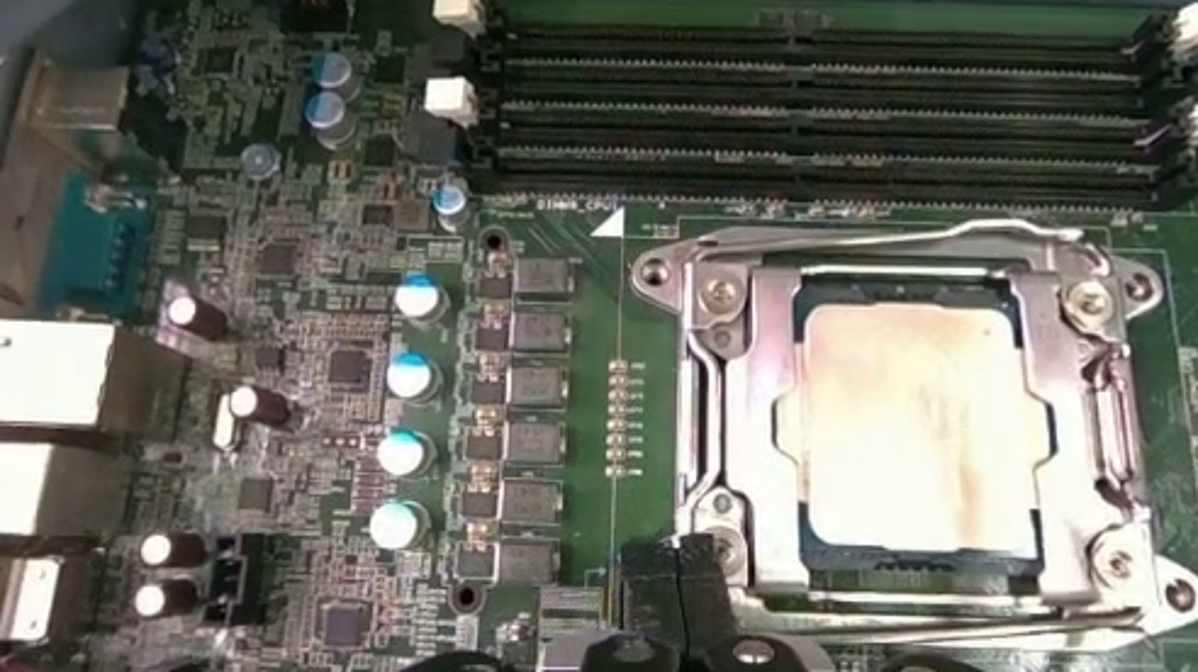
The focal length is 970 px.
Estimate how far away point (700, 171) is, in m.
0.195
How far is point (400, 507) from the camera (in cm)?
16.9
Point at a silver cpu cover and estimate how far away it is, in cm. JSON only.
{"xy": [909, 402], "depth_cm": 17.3}
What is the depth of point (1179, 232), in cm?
19.1
